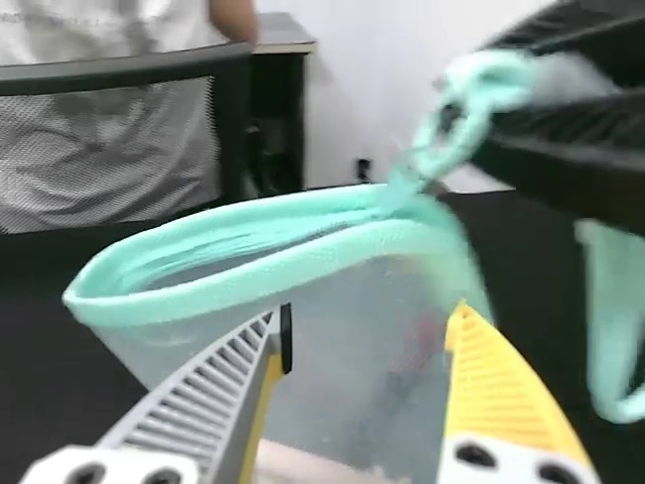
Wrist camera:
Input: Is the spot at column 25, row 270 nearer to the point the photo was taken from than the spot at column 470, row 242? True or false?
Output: True.
